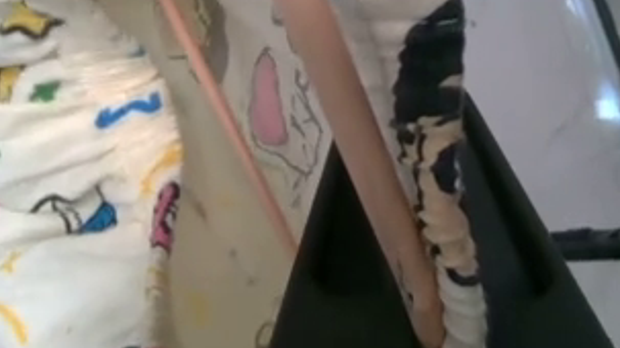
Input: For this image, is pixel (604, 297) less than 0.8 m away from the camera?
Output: No.
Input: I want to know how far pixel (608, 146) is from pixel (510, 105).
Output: 0.28 m.
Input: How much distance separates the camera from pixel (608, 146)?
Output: 1.46 m.
